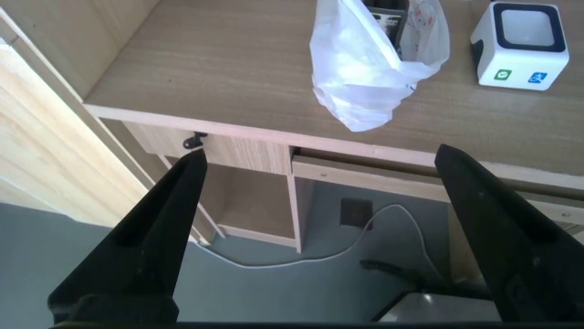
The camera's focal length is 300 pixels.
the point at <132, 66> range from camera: 50.3 cm
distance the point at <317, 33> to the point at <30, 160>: 70.1 cm
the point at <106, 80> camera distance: 48.8 cm
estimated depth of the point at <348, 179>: 53.7 cm
